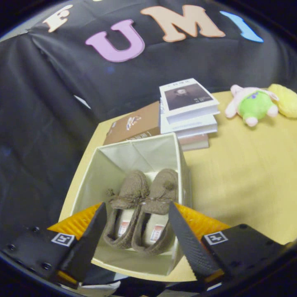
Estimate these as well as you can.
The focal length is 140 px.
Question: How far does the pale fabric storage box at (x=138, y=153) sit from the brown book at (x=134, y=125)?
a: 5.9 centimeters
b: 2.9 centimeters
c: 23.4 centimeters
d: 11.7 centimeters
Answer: c

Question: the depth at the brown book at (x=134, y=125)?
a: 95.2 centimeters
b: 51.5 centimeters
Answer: b

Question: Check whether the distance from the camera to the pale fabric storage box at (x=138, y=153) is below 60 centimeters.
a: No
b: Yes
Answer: b

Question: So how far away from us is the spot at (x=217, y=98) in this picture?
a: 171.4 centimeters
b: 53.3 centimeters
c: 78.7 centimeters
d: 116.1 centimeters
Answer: b

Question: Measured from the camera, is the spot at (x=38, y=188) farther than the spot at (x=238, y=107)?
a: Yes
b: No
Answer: a

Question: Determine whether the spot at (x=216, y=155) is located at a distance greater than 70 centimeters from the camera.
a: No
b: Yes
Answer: a

